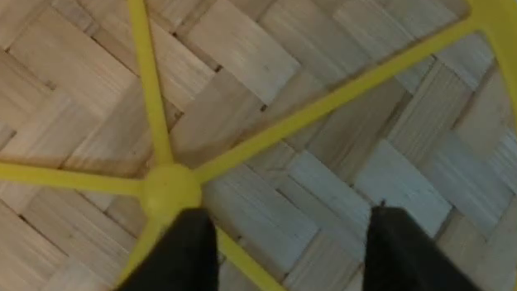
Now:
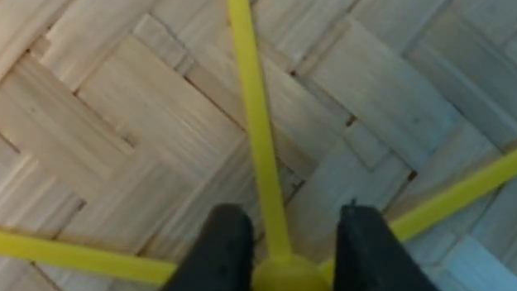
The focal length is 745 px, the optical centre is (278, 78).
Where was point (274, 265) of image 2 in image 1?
moved
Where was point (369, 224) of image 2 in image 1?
on the gripper
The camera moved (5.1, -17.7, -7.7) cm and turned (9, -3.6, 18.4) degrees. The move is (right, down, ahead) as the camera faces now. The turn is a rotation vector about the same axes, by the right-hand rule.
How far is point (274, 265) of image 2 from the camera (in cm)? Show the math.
In image 1: it moved, so can't triangulate
Estimated depth ≈ 12.2 cm
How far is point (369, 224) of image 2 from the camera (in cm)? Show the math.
In image 1: it moves with the camera, so can't triangulate
Estimated depth ≈ 10.8 cm
